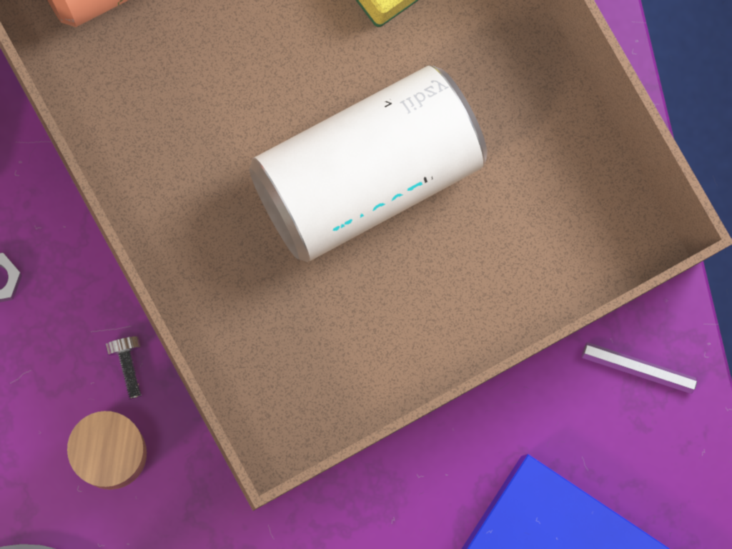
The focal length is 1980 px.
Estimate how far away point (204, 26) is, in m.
1.16
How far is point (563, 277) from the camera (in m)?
1.16
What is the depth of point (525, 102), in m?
1.17
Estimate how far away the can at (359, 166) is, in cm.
111.2
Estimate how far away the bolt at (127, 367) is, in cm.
113.6
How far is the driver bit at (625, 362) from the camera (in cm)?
114.1
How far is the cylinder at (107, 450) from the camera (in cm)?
106.4
